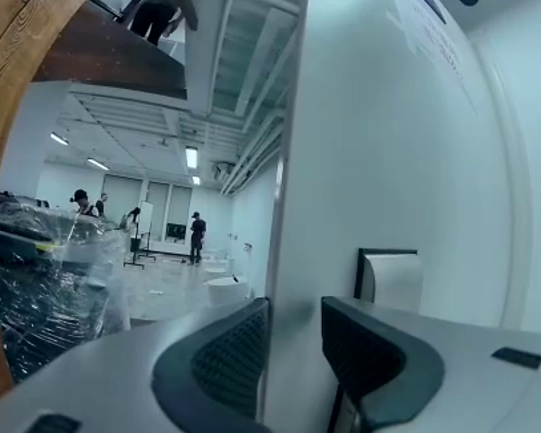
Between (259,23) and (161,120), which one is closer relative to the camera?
(259,23)

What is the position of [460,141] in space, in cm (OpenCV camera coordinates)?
(24.6, -9.6, 18.3)

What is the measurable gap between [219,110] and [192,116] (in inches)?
13.62

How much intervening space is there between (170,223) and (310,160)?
4507mm

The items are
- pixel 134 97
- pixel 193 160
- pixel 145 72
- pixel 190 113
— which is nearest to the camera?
pixel 145 72

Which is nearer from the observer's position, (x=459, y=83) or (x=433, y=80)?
(x=433, y=80)

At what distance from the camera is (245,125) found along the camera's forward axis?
6.951 ft

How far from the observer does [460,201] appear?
6.72 inches

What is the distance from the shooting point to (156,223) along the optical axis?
4097 mm

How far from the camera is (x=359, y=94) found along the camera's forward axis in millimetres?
123

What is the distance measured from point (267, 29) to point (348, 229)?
1.479 m

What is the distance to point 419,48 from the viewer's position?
16.9cm

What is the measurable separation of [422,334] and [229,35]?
188.6 centimetres

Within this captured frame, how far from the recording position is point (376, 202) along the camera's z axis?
119mm

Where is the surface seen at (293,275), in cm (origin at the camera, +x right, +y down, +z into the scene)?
(1.1, 3.0, 9.7)

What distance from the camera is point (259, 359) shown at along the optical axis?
0.331ft

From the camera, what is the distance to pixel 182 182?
4.036m

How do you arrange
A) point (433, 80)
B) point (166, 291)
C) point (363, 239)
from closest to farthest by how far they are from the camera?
point (363, 239) → point (433, 80) → point (166, 291)

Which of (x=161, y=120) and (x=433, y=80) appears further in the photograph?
(x=161, y=120)

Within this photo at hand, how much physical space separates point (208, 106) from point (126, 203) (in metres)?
3.381

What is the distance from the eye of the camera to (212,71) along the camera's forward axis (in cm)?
136.3

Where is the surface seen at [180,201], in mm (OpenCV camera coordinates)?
(-1927, -308, 4140)

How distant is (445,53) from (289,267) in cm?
45.9
